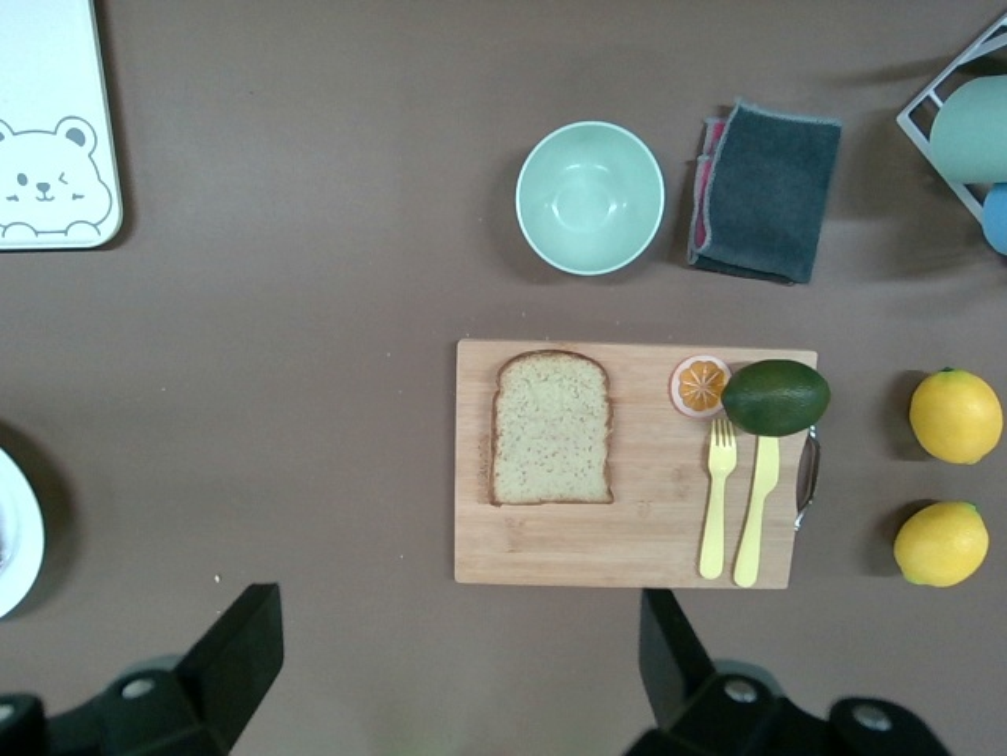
In reality, the blue bowl is 0.12 meters wide.
The scene depth at the orange slice is 0.55 meters.
